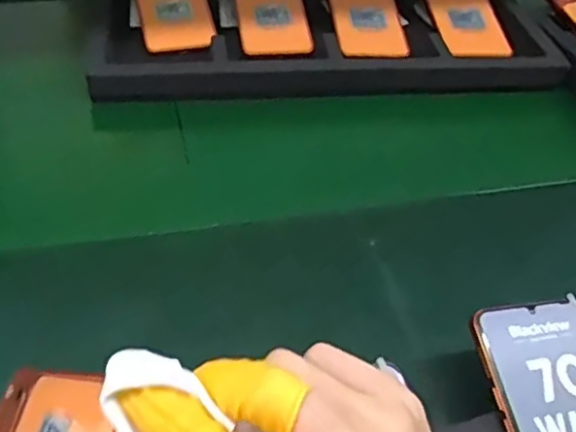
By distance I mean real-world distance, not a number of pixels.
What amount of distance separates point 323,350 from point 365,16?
1.631 feet

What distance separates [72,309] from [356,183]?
36.9 cm

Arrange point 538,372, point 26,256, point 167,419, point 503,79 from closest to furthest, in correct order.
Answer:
point 167,419, point 538,372, point 26,256, point 503,79

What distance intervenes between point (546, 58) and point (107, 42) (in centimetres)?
43.6

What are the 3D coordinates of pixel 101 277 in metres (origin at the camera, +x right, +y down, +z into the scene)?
(-0.117, 0.038, 0.391)

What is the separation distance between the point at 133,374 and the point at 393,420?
8.8 cm

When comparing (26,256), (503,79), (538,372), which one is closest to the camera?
(538,372)

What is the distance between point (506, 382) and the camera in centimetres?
35.0

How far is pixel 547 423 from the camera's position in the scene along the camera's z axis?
0.344 meters

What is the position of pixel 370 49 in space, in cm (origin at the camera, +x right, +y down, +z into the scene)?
(8.4, -17.0, 63.8)

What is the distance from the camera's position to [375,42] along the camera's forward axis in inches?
25.12

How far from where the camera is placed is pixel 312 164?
0.654 meters

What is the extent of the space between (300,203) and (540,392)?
35.2 cm

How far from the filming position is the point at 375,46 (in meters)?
0.637

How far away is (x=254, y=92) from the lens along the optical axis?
0.607 meters

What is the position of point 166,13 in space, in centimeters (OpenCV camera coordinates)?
(-12.5, -20.9, 63.5)

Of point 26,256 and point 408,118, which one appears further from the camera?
point 408,118

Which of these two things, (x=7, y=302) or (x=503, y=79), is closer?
(x=7, y=302)

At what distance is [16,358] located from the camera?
0.368 metres

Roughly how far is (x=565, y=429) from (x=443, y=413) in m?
0.072

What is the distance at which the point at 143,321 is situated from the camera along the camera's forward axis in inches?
15.01

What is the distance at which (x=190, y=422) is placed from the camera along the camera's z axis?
191 millimetres

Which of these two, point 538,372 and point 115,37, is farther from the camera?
point 115,37
